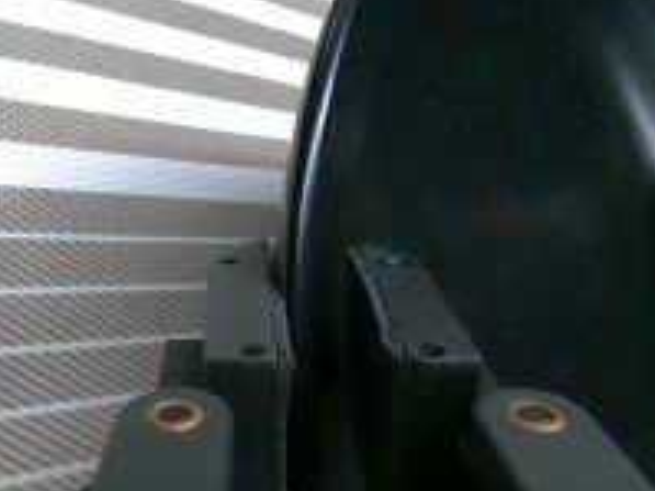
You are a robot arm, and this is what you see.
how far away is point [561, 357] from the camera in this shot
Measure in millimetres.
Around 187 millimetres.
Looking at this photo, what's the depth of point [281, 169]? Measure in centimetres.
The camera is 22.3 centimetres from point [281, 169].
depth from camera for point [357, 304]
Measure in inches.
That's 3.9 inches.
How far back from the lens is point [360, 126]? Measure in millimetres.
That's 149 millimetres.
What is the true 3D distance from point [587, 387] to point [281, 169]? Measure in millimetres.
My estimate is 106 millimetres.
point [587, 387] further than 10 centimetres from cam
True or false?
true
